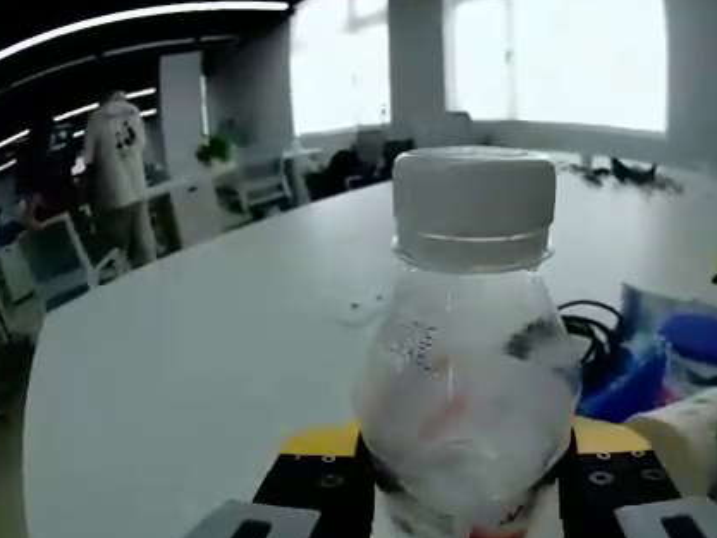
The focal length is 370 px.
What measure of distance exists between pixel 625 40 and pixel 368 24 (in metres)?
2.33

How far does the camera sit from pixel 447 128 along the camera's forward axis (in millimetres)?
1599

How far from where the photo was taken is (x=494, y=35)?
2.18 metres

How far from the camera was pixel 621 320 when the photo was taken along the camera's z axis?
0.28 m

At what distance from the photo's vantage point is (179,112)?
176.91 inches

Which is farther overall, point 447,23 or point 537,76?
point 447,23

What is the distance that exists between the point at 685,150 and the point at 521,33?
1.40m

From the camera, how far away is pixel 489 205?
0.06 meters

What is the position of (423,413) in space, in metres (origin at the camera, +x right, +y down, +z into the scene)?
(0.013, 0.030, 0.072)

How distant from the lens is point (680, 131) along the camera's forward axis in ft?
4.76

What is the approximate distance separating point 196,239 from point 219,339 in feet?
8.68

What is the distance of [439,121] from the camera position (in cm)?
156.4

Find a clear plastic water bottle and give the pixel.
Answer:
[465,379]

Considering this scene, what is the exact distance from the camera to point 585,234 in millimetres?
557

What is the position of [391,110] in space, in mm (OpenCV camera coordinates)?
(242, -1446, 3137)

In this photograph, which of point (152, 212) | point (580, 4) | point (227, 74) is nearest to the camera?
point (580, 4)

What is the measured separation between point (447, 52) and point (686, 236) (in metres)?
2.63

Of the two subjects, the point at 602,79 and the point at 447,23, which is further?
the point at 447,23
